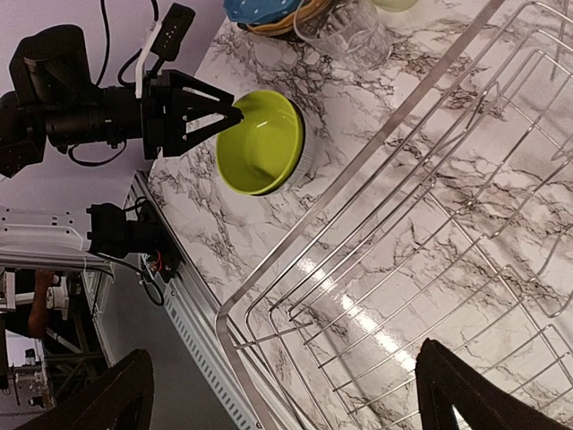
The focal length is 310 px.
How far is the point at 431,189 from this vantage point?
26.3 centimetres

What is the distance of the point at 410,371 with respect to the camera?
0.822 feet

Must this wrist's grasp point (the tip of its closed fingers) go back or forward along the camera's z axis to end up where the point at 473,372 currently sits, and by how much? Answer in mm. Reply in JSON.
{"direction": "back", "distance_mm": 26}

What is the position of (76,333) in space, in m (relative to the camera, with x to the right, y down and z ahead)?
(-2.481, 1.477, 3.018)

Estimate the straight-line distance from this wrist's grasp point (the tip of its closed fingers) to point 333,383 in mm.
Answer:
255

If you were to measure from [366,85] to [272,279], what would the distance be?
0.26 meters

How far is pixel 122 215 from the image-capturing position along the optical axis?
50.6cm

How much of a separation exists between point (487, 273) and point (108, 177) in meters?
0.76

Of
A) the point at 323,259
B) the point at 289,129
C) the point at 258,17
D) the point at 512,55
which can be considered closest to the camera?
the point at 512,55

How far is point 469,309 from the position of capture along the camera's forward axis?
0.23 metres

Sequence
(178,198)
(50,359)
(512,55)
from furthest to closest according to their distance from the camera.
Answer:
(50,359), (178,198), (512,55)

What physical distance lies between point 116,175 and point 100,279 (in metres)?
0.38

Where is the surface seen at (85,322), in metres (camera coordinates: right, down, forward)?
(-2.441, 1.374, 3.196)

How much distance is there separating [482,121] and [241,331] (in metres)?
0.38

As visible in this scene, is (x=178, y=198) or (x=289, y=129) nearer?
(x=289, y=129)

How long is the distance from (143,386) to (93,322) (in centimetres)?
104.1

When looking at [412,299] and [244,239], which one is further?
[244,239]

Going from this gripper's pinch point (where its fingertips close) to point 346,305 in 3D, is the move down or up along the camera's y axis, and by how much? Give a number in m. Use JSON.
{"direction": "down", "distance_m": 0.046}

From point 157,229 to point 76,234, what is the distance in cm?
16.6

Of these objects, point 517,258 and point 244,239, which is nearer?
point 517,258

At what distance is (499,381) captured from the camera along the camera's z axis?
7.62 inches

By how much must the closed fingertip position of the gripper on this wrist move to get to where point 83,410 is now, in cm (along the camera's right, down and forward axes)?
(-5.0, -0.3, -4.0)

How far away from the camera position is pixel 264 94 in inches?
12.33

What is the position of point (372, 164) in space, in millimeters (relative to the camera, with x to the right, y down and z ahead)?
(95, -50, 307)

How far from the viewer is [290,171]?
0.965 ft

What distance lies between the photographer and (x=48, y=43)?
18.1 cm

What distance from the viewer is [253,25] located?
1.266 ft
